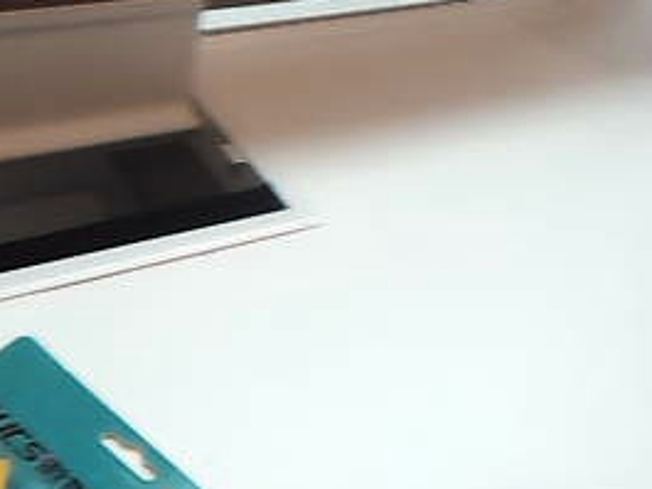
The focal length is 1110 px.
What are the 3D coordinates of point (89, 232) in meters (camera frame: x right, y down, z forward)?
(-0.100, -0.005, 0.465)

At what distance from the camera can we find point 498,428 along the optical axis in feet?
1.466

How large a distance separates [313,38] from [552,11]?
0.191 m

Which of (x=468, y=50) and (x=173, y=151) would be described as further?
(x=468, y=50)

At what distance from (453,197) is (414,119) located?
6.4cm

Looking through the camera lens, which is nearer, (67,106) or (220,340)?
(220,340)

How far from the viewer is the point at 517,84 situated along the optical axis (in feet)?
2.175

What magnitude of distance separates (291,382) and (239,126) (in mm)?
168

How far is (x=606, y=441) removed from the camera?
1.508ft

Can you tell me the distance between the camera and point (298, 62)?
61.5 cm

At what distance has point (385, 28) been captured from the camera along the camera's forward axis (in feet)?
2.203

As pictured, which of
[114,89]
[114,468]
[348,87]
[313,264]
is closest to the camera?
[114,468]

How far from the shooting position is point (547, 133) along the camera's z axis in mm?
631

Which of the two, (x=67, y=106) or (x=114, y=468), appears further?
(x=67, y=106)

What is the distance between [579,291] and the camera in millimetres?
530

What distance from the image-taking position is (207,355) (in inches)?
16.96

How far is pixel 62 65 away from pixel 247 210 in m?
0.106

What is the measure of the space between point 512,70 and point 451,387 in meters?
0.276

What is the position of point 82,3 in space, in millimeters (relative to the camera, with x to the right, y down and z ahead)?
(-108, -107, 492)

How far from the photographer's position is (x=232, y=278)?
0.467 metres

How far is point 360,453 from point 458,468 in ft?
0.126

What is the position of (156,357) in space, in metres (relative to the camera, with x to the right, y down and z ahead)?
(-0.065, 0.043, 0.422)

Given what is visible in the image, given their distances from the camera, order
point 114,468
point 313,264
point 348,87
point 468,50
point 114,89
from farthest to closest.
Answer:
point 468,50, point 348,87, point 114,89, point 313,264, point 114,468
